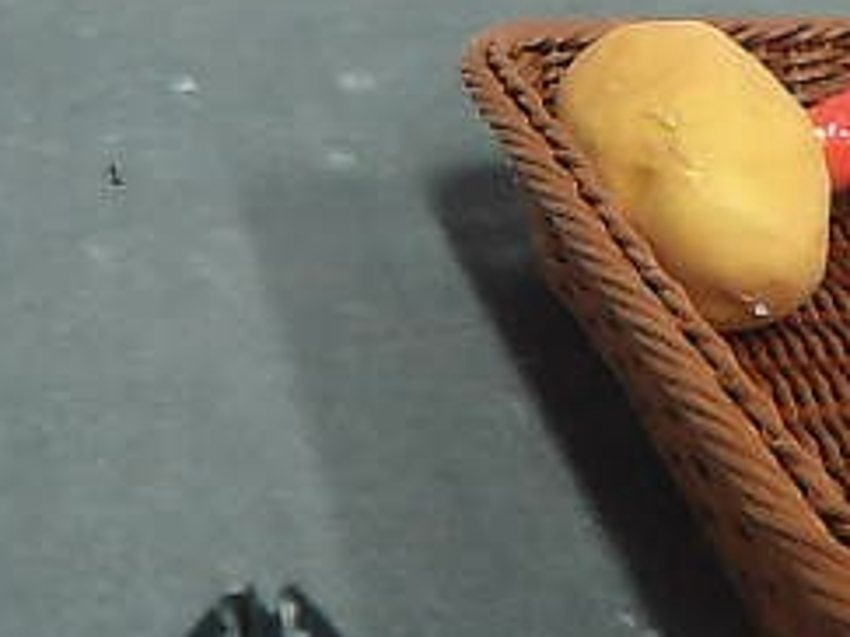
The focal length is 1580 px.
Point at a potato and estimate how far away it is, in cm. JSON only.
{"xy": [701, 145], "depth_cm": 38.5}
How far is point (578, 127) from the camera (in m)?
0.407
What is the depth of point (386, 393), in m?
0.404
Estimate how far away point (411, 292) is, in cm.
45.1
